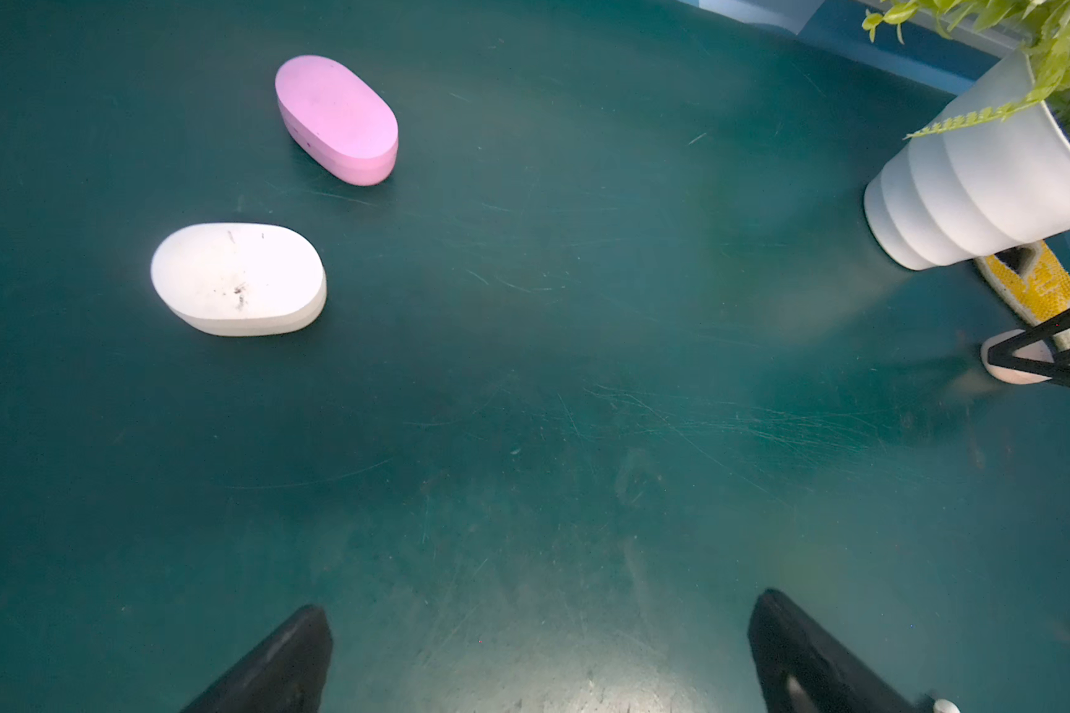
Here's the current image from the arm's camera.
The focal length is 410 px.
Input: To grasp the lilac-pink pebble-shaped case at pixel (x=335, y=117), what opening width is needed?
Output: The width of the lilac-pink pebble-shaped case at pixel (x=335, y=117) is 43 millimeters.
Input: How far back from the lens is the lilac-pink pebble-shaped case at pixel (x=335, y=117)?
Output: The camera is separated from the lilac-pink pebble-shaped case at pixel (x=335, y=117) by 199 millimeters.
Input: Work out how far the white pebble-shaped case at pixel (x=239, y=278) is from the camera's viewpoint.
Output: Looking through the camera, the white pebble-shaped case at pixel (x=239, y=278) is about 169 millimeters away.
